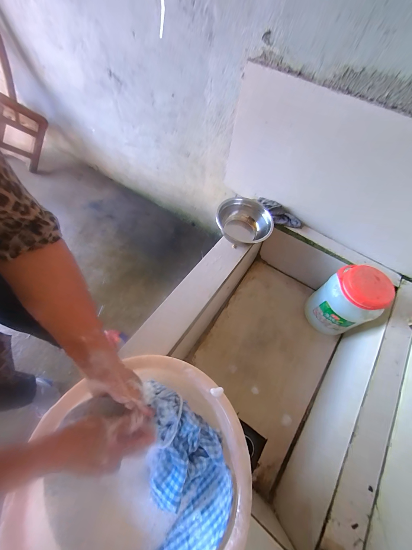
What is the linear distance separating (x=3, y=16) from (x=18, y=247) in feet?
4.901

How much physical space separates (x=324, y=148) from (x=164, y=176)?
74.2 cm

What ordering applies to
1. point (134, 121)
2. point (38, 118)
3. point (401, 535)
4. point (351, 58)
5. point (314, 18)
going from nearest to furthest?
1. point (401, 535)
2. point (314, 18)
3. point (351, 58)
4. point (134, 121)
5. point (38, 118)

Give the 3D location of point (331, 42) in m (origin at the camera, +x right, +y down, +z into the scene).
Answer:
(0.294, -0.542, 0.507)

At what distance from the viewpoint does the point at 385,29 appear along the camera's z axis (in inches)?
17.40

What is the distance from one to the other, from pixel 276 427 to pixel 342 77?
984 mm

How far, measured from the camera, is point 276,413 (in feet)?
2.348

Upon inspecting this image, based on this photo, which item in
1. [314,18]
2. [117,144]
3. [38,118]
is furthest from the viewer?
[38,118]

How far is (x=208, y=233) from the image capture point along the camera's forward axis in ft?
4.053

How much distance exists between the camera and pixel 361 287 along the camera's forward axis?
2.087 feet

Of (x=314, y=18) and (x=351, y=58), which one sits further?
(x=351, y=58)

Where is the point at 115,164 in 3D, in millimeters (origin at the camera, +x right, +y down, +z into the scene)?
(-531, -650, 1285)

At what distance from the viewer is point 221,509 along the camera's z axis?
357mm

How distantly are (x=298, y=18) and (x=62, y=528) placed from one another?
1061mm

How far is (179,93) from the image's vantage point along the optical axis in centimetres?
76.2

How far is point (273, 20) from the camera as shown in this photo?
510 millimetres

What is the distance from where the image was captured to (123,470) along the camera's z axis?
39.7cm

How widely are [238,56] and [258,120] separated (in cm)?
16.6

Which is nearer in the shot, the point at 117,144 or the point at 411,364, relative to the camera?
the point at 411,364

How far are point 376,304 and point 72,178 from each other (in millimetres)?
1717

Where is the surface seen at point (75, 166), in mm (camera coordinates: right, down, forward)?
(-890, -741, 1490)

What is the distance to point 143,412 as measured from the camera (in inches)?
14.82

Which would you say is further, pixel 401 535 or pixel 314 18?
pixel 314 18
